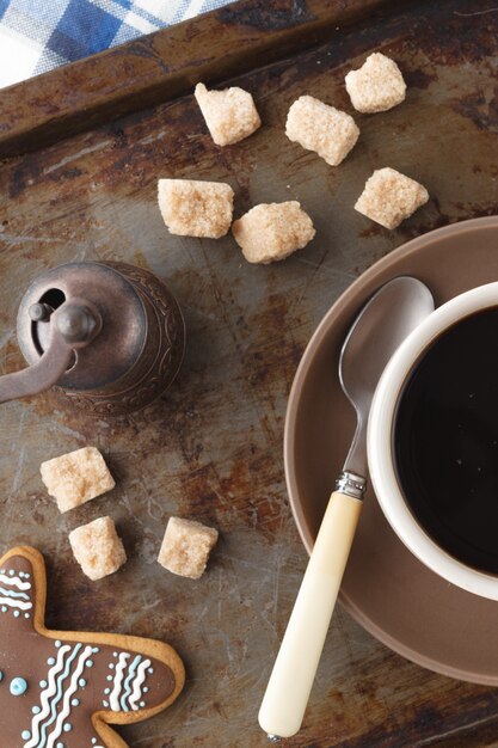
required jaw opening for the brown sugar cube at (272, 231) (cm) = 2.4
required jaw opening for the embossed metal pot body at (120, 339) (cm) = 4.9
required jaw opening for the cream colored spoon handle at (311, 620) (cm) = 1.0
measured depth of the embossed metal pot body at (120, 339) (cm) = 37.1
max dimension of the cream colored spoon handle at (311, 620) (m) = 0.067
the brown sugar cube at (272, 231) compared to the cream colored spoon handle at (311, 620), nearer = cream colored spoon handle
